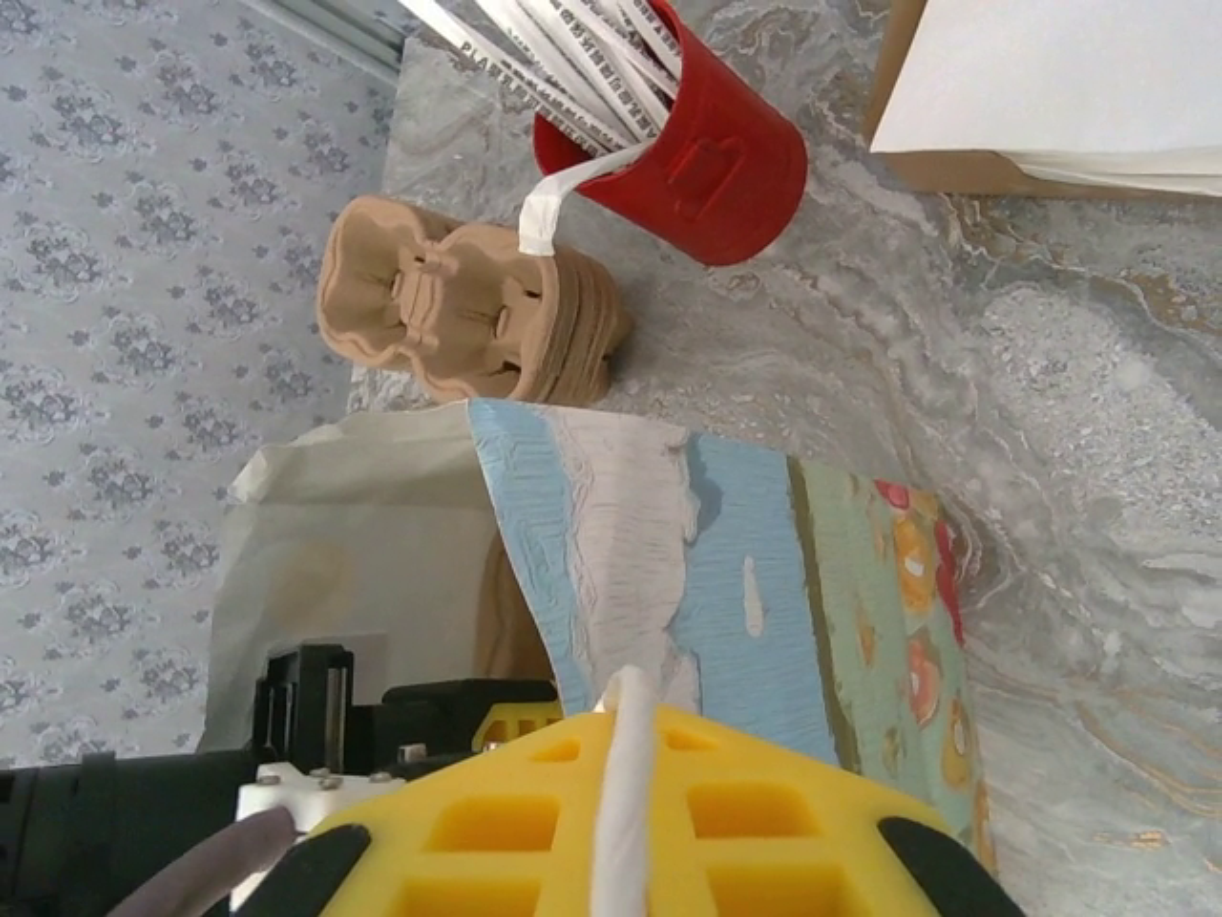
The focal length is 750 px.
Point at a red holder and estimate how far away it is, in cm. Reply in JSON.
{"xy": [715, 190], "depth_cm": 35.8}
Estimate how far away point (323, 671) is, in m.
0.17
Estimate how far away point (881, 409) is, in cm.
36.1
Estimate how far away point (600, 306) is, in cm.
42.0
